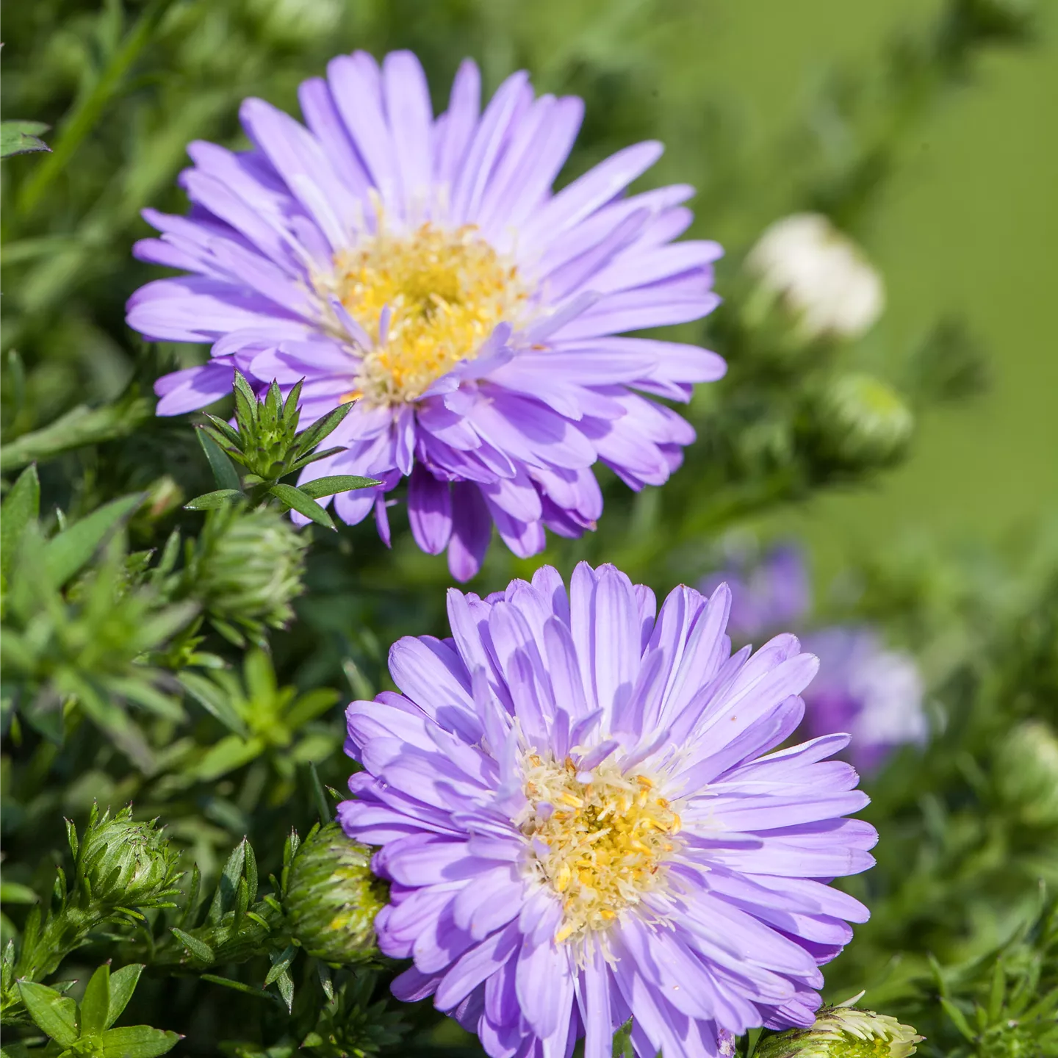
Question: How far apart are the purple aster flower at [441, 297] and the green flower bud at [333, 897] in real space, point to point?
1. 4.6 centimeters
2. 8.8 centimeters
Answer: 1

Question: Identify whichever of the purple aster flower at [441, 297] and the green flower bud at [333, 897] lies farther from the camera.
1. the green flower bud
2. the purple aster flower
Answer: 2

Question: Out of point [621, 436] and point [53, 340], which one is the farther away?
1. point [621, 436]
2. point [53, 340]
Answer: 2

Question: How much distance separates the camera from point [162, 791]?
1. 11.2 centimeters
2. 5.9 centimeters
3. 3.1 centimeters
Answer: 1

Question: Say the depth of the yellow disc floret at [422, 304].
1. 22.3 centimeters
2. 12.2 centimeters
Answer: 2

Question: What's the depth to point [234, 356]?
1. 16.8 centimeters
2. 6.4 centimeters
3. 10.4 centimeters
Answer: 3

Question: How far is it from point [621, 436] over to the yellow disc floret at [422, 304]?
Answer: 2.1 centimeters

